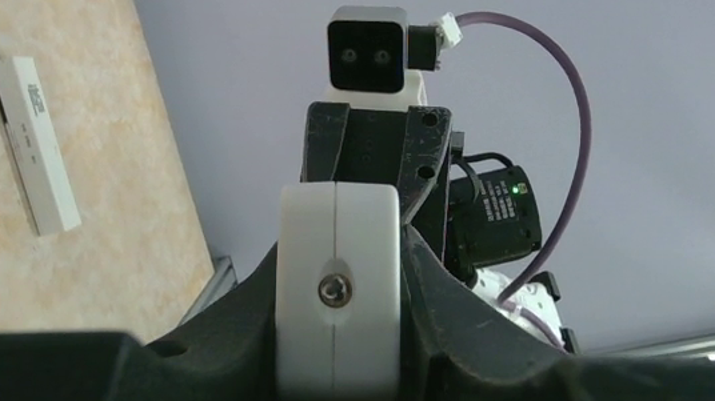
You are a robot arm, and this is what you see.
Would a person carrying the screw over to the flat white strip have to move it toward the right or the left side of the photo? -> Left
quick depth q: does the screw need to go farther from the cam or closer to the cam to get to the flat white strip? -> Farther
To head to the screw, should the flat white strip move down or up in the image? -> Down
